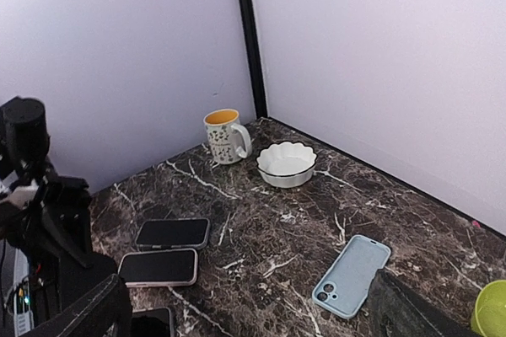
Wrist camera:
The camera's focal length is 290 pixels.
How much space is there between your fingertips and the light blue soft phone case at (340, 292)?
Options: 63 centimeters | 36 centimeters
36 centimeters
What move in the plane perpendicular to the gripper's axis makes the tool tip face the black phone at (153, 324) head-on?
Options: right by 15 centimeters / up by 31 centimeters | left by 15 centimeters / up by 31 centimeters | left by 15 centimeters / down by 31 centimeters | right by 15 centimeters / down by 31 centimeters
left by 15 centimeters / down by 31 centimeters
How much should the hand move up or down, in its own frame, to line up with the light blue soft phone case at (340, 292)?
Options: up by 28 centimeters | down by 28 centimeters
down by 28 centimeters
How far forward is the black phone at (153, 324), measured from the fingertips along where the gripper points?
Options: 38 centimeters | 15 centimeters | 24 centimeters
15 centimeters
